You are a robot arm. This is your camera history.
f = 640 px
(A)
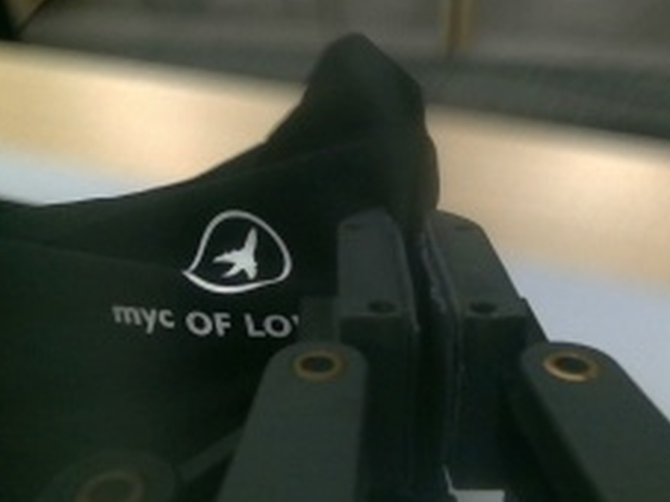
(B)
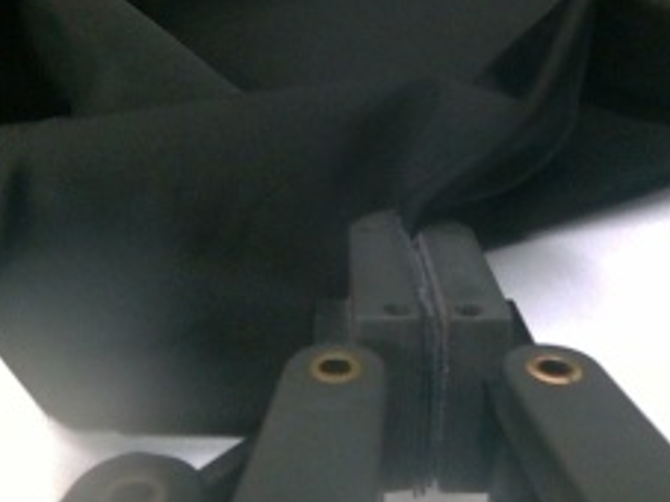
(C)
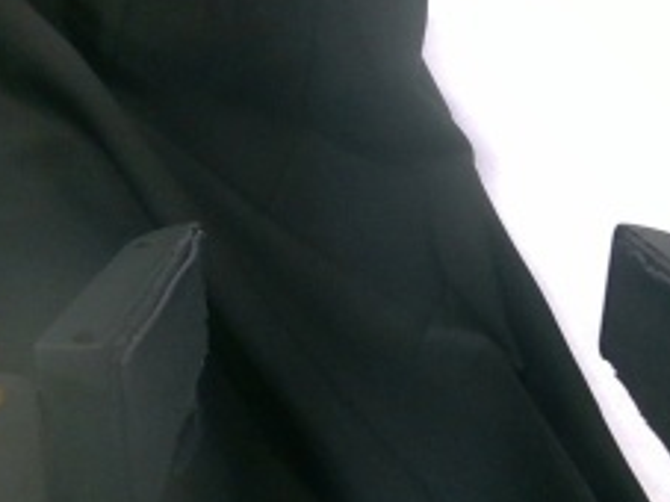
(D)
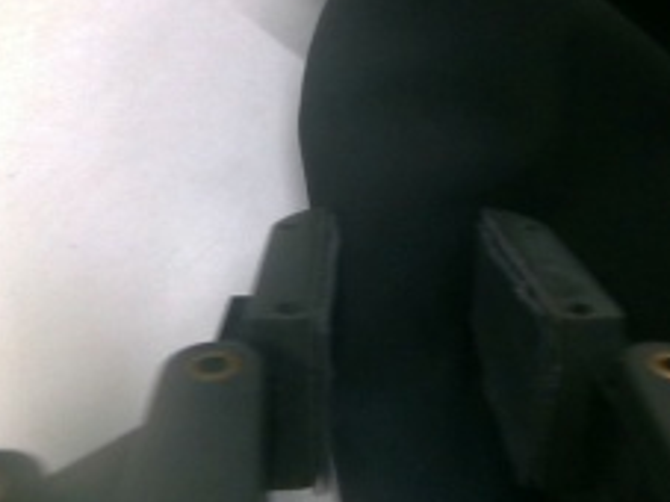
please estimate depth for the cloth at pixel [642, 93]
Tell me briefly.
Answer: 0.16 m, roughly.
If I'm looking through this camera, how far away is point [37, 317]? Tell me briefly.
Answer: Roughly 0.12 m from the viewpoint.
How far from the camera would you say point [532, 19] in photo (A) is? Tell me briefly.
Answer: I'd say 1.51 m.
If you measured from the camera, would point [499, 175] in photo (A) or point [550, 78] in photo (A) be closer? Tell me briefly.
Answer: Point [499, 175] in photo (A) is the nearer one.
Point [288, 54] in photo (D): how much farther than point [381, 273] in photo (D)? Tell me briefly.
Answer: Roughly 0.03 m.
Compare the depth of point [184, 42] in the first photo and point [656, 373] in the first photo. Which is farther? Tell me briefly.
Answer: Point [184, 42] in the first photo, it's more distant.
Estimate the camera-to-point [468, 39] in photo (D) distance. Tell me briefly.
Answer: I'd say 0.15 m.
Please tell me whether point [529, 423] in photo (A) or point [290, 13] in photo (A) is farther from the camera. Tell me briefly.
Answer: Point [290, 13] in photo (A), by depth.
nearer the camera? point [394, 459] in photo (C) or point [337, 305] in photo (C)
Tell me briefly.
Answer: Looks like point [394, 459] in photo (C).
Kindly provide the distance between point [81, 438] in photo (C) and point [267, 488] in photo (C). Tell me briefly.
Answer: Estimated: 0.10 m.
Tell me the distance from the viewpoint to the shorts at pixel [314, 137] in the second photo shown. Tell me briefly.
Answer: Estimated at 0.10 m.
